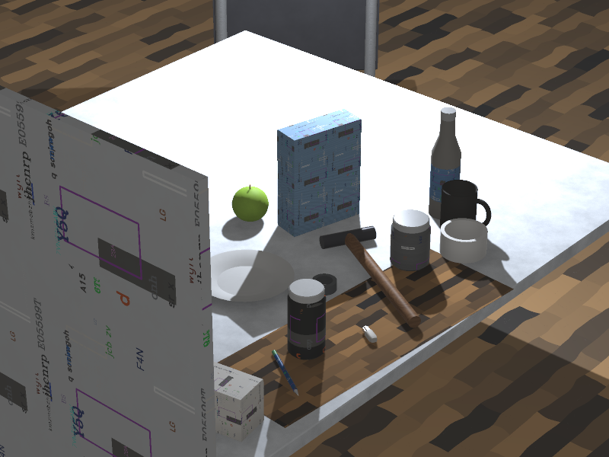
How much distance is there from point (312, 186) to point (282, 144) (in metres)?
0.108

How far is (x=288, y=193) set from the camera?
3.286 metres

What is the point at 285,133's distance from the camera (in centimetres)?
323.6

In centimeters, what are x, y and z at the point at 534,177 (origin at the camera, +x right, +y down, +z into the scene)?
(48.4, -10.8, 353.7)

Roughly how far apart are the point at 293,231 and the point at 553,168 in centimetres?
62.2

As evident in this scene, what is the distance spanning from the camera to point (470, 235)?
3296 millimetres

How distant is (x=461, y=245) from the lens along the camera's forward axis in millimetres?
3215

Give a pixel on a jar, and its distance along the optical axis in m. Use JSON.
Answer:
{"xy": [410, 240], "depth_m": 3.167}

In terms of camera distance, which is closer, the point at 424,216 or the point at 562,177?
the point at 424,216

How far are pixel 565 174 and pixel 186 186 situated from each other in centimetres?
140.1

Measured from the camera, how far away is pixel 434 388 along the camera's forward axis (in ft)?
13.245

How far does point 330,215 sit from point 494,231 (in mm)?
328

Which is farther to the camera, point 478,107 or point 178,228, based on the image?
point 478,107

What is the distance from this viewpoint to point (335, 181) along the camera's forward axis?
3320 mm

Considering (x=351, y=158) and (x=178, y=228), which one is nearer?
(x=178, y=228)

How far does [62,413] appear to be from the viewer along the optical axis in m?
2.799

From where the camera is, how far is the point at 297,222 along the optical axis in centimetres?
330.6

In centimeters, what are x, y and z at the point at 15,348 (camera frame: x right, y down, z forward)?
(-48.6, 20.2, 282.0)

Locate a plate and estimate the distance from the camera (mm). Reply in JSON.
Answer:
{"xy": [249, 275], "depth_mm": 3188}
